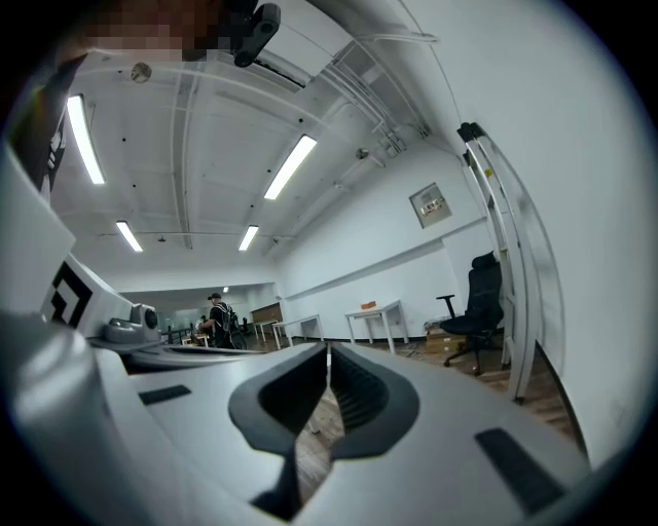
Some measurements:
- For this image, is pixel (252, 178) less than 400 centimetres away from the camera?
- Yes
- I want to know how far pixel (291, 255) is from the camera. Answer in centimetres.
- That's 461.3 centimetres.
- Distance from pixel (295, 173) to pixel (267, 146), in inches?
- The distance is about 27.2 inches.
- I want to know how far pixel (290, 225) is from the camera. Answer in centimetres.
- Somewhere near 391.6 centimetres.
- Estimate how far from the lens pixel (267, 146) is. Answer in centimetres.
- 192.9 centimetres from the camera.
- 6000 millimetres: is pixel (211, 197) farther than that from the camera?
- No
